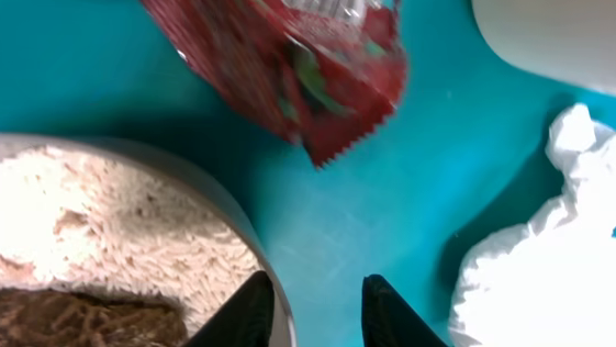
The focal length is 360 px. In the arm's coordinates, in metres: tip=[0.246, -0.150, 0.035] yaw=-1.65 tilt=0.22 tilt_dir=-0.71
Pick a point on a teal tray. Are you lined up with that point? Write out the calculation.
Teal tray: pixel (78, 73)
Spot straight below the gripper: (302, 223)
Error right in the picture ≈ -0.070 m
Error up in the picture ≈ 0.055 m
Picture right, in the arm's axes = (cos(yaw), sin(yaw)) = (cos(-1.65), sin(-1.65)) = (-0.079, -0.997)
Picture up, in the arm's axes = (-sin(yaw), cos(yaw)) = (0.997, -0.079)
Move = error right · picture right + error up · picture up = -0.070 · (-0.079, -0.997) + 0.055 · (0.997, -0.079) = (0.060, 0.065) m
Goal = tip + move = (0.246, -0.150) + (0.060, 0.065) = (0.306, -0.085) m
Length of the move = √(0.060² + 0.065²) = 0.088 m
Lined up (within 0.02 m)? 0.088 ≥ 0.02, so no
